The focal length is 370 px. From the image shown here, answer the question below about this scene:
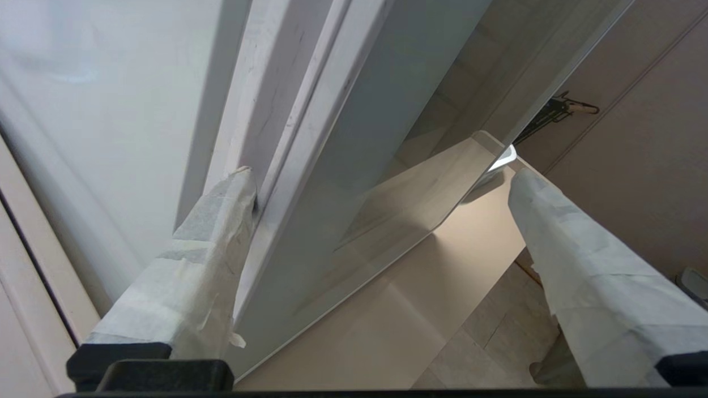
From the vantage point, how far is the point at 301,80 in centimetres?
11.4

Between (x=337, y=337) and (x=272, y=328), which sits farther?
(x=337, y=337)

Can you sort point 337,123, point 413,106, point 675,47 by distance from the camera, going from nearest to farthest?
1. point 337,123
2. point 413,106
3. point 675,47

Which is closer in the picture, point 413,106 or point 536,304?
point 413,106

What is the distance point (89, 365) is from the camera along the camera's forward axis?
0.07 m

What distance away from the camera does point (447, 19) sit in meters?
0.13

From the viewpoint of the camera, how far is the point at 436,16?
4.91 inches

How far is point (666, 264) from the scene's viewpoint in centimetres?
169.2

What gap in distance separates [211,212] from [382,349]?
29.8 cm

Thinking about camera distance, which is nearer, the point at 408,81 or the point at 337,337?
the point at 408,81

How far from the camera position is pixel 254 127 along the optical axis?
11.9 cm

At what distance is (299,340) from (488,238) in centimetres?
37.9

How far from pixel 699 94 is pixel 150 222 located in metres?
1.97

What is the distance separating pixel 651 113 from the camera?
60.77 inches

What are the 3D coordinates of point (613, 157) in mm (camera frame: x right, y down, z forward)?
(1174, -189, 1668)

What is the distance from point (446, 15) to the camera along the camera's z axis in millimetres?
129

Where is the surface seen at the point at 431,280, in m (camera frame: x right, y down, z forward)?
(0.098, 0.102, 0.464)

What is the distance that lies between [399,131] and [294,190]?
62mm

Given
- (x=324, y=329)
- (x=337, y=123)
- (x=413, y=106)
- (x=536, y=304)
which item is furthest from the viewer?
(x=536, y=304)

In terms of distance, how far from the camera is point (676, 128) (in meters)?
1.52

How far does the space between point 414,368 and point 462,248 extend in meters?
0.23

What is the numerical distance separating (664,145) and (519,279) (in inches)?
37.21

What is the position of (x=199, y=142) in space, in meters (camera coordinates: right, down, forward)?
(-0.056, -0.020, 0.135)
